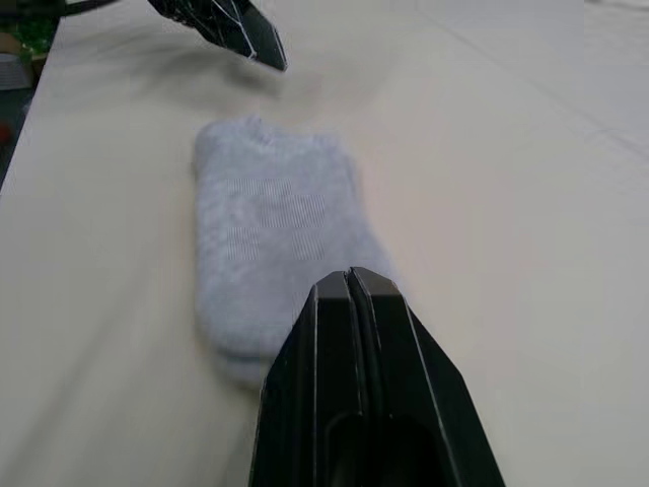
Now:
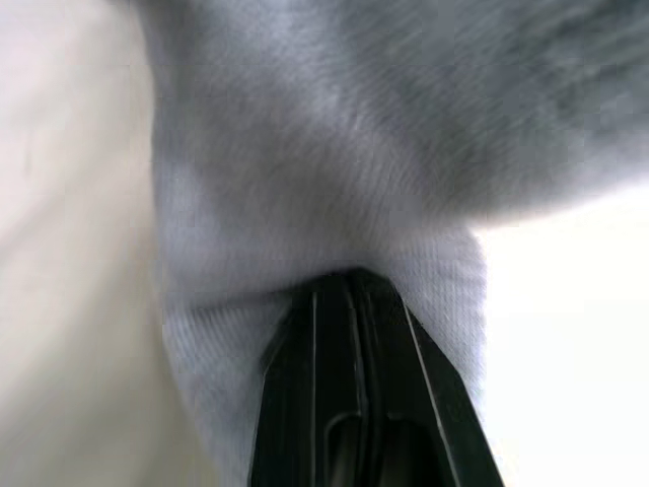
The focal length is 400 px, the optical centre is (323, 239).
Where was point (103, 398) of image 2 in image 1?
[186, 417]
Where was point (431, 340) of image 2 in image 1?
on the gripper
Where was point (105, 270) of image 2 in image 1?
[172, 338]
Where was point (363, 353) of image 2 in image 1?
on the gripper
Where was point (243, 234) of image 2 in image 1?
[257, 294]
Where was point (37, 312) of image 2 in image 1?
[132, 374]
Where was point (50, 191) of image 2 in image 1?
[124, 296]
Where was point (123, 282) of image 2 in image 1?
[185, 343]
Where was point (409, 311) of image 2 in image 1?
on the gripper
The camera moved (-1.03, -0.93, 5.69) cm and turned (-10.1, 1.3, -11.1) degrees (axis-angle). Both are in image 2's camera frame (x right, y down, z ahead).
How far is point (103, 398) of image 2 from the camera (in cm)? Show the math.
Match in image 1: (186, 417)
Lens distortion: small
With the camera's turn undone = (186, 417) rotated by (10.1, -1.3, 11.1) degrees = (160, 311)
Disparity in y = 311 - 398 = -87 px
Pixels from centre = 311 - 239 = 72 px
Depth = (focal length * move down - pixels from centre * move ahead) / disparity = (400 * (-0.93) - 72 * 5.69) / (-87) = (-372 - 409.68) / (-87) = -781.68 / (-87) = 9.0 cm
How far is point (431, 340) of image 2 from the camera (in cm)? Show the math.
Match in image 1: it moves with the camera, so can't triangulate
Depth ~ 6.8 cm
